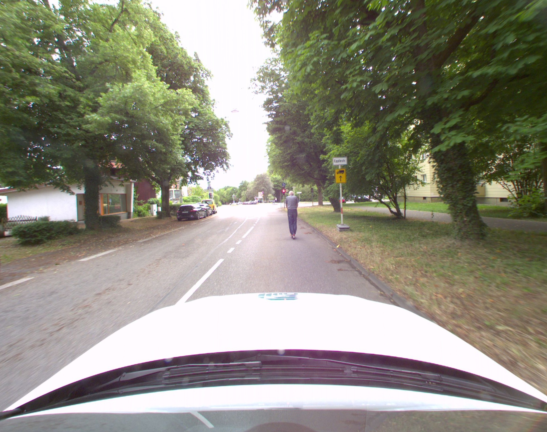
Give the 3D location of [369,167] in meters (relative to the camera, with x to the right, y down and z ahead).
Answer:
(4.15, -2.08, 10.50)

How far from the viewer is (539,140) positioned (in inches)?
134

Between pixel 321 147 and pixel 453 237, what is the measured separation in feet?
42.1

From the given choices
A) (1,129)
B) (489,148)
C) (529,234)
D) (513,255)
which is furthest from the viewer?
(1,129)

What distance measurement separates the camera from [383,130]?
605 cm

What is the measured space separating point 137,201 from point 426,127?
29873 mm

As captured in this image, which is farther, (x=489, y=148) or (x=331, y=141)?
(x=331, y=141)

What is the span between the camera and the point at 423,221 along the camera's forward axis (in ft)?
36.7

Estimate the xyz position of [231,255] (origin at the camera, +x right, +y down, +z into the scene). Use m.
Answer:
(-1.18, 1.08, 7.09)

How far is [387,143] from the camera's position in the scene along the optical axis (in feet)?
40.1

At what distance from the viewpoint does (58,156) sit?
1117 cm

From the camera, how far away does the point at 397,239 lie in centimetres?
732

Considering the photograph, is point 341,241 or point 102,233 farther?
point 102,233

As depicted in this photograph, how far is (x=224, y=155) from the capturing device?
2186 cm

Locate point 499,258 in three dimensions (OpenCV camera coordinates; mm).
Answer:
(4218, 778, 4675)

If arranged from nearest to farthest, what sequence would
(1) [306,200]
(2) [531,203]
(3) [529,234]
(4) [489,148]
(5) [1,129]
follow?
(4) [489,148] → (3) [529,234] → (5) [1,129] → (2) [531,203] → (1) [306,200]

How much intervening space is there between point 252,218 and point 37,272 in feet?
53.5

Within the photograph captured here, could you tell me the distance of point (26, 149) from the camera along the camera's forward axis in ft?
35.0

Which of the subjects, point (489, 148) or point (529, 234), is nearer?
point (489, 148)

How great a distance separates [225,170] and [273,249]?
735 inches

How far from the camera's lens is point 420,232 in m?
8.33

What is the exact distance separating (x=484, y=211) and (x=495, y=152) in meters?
12.0

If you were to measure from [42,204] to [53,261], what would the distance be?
18555mm
